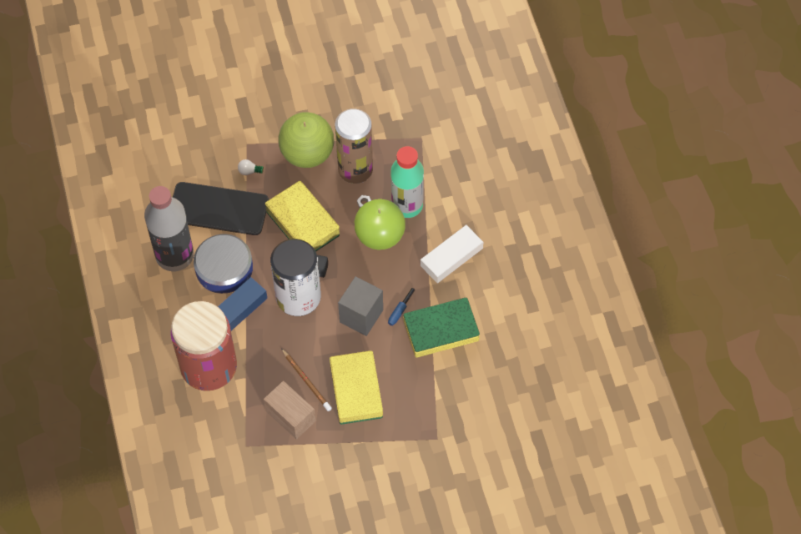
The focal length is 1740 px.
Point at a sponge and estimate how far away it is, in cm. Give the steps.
Pixel: (356, 387)
Endpoints: (351, 354), (361, 421)
Size in pixels = √((361 - 351)² + (421 - 354)²) = 68 px
True size ≈ 9.9 cm
Distance = focal length × true size / size in pixels = 1740 × 9.9 / 68 = 253.3 cm
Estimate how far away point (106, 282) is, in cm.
255.2
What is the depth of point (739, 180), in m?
3.604
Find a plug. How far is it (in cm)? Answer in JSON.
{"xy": [400, 309], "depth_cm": 251.5}
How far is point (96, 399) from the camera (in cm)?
337.9
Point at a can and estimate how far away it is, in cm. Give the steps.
Pixel: (295, 277)
Endpoints: (273, 280), (318, 274)
Size in pixels = √((318 - 273)² + (280 - 274)²) = 45 px
True size ≈ 6.5 cm
Distance = focal length × true size / size in pixels = 1740 × 6.5 / 45 = 251.3 cm
